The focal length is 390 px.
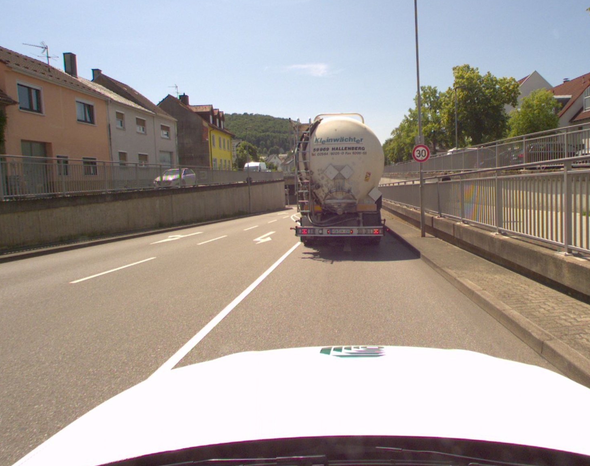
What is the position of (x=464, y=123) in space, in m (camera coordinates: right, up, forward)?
(11.63, 7.34, 25.13)

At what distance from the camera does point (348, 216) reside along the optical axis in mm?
10851

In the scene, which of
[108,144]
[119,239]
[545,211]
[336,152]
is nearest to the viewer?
[545,211]

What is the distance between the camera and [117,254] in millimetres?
12289

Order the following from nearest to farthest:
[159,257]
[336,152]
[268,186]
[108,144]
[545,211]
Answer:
[545,211] < [336,152] < [159,257] < [108,144] < [268,186]

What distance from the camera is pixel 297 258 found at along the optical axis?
33.7ft

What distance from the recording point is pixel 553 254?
508 cm

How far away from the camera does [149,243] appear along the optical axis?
1485 centimetres

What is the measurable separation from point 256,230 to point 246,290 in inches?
509

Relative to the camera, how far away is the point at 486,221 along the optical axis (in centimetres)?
800

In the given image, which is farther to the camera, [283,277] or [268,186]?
[268,186]

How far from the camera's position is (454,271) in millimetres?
7022

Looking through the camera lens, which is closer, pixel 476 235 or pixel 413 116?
pixel 476 235

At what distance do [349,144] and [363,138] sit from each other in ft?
1.43

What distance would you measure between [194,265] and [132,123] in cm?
2785

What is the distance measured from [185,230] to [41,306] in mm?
14364

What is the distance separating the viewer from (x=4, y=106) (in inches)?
819

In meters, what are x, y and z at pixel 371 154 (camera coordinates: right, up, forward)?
(2.06, 2.06, 10.12)

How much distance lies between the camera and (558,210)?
5116 millimetres

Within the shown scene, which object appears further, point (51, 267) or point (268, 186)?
point (268, 186)

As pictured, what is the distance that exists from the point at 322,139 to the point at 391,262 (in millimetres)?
3659

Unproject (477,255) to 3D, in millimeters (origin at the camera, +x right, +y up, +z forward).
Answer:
(4045, -500, 8280)

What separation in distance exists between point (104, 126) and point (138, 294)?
26.4 metres
